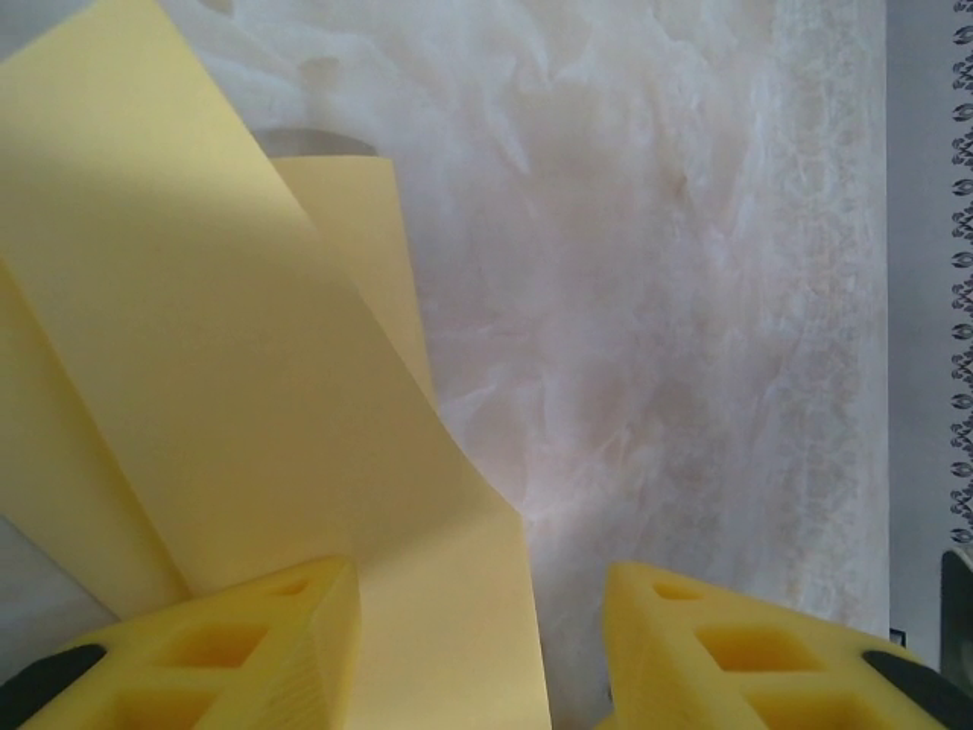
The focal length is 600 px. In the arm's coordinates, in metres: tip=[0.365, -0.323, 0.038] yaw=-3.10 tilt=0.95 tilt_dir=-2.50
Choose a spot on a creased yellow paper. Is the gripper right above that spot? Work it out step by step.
Creased yellow paper: pixel (228, 380)
Spot straight below the gripper: (428, 572)
Offset right in the picture ~ -0.034 m
Offset up in the picture ~ 0.032 m
Picture right, in the arm's axes = (cos(yaw), sin(yaw)) = (cos(-3.10), sin(-3.10)) = (-0.999, -0.042)
Picture up, in the arm's axes = (-sin(yaw), cos(yaw)) = (0.042, -0.999)
Move = offset right * picture right + offset up * picture up = -0.034 * (-0.999, -0.042) + 0.032 * (0.042, -0.999) = (0.035, -0.031) m
Goal = tip + move = (0.365, -0.323) + (0.035, -0.031) = (0.400, -0.354) m
Distance to move = sqrt(0.035**2 + (-0.031)**2) = 0.047 m
Lined up (within 0.02 m)? 0.047 >= 0.02, so no
